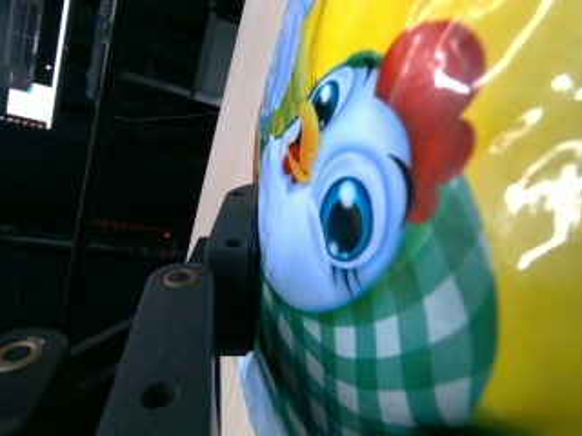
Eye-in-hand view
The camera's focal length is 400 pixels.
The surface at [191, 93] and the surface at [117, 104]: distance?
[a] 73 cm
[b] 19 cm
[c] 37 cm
c
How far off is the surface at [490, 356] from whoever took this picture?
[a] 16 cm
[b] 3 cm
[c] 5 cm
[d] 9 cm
c
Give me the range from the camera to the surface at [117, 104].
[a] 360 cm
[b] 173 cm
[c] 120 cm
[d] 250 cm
b
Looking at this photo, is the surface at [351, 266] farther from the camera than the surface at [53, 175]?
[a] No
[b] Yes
a
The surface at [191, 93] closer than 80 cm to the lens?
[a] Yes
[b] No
b
